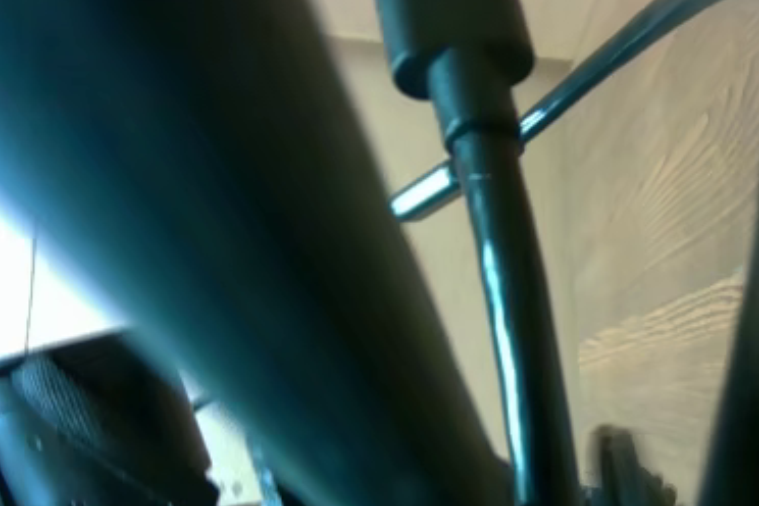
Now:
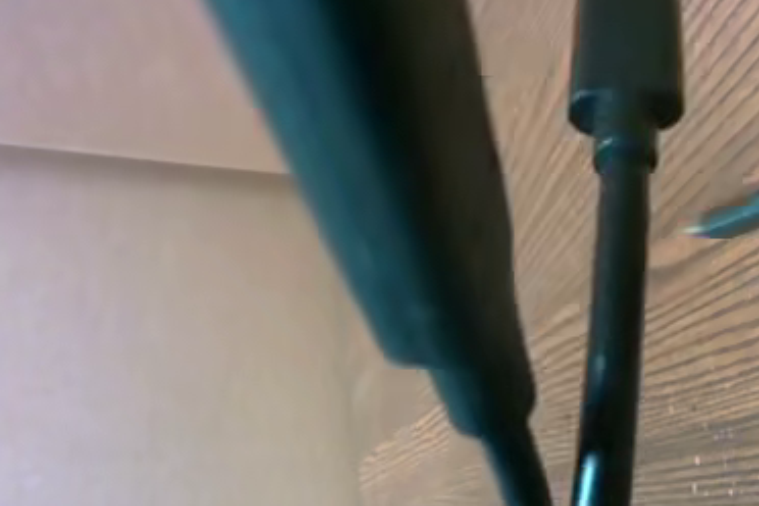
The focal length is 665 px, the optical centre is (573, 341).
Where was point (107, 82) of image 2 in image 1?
out of view
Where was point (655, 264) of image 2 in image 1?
out of view
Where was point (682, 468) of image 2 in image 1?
out of view
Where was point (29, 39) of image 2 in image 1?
out of view
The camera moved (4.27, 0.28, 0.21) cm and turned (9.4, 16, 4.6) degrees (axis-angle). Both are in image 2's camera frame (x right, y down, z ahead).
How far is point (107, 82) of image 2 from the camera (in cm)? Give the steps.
Same point in image 1: out of view, so can't triangulate
Depth by eye ≈ 66.5 cm
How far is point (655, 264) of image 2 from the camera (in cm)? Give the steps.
Same point in image 1: out of view, so can't triangulate
Depth by eye ≈ 26.2 cm
